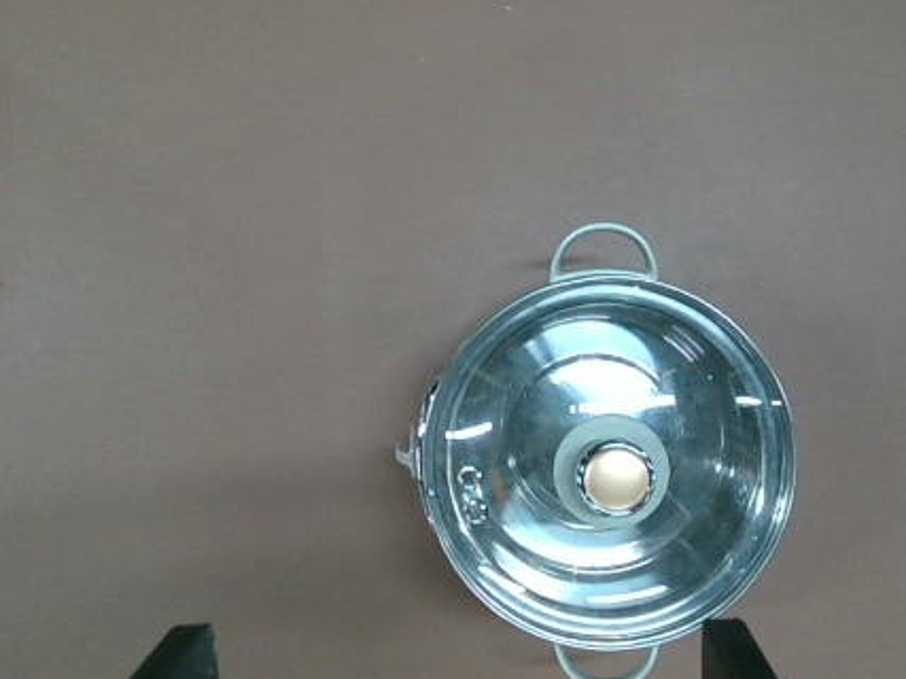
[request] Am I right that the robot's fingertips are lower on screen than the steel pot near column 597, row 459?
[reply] Yes.
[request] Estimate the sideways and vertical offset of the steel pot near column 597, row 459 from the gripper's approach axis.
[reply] The gripper should go 62 millimeters to the right and 48 millimeters down.
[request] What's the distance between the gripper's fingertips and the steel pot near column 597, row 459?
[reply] 320 millimeters in a straight line.
